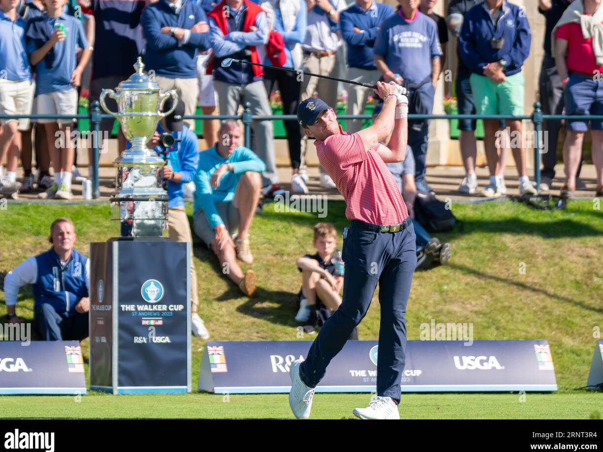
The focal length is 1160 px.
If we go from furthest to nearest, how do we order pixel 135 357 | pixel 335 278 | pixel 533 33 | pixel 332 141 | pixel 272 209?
pixel 533 33, pixel 272 209, pixel 335 278, pixel 135 357, pixel 332 141

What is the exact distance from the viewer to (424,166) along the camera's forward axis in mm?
13971

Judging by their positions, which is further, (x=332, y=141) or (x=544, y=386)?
(x=544, y=386)

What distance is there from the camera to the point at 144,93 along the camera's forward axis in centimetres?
1125

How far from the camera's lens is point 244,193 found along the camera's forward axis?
508 inches

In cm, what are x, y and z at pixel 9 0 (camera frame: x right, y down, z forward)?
(-346, -267, 1370)

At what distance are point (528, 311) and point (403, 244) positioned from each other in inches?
230

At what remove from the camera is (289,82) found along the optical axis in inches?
573

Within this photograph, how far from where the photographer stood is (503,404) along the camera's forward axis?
29.7 ft

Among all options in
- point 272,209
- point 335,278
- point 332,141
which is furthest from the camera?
point 272,209

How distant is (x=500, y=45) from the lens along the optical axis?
14434mm

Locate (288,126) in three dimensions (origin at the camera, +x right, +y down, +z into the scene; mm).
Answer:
(-160, -1242, 14423)

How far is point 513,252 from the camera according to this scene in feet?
45.3

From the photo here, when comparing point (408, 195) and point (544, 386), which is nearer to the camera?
point (544, 386)

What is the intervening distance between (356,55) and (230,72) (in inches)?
65.0

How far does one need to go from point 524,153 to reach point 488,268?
1.96m

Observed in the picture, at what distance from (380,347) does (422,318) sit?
526 cm

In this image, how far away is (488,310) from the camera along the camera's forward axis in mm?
12875

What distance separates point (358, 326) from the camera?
1237 cm

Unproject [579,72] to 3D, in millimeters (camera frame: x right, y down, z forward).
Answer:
(3494, -1930, 14552)

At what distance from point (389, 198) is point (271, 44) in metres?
7.06

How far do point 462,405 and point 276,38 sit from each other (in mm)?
6617
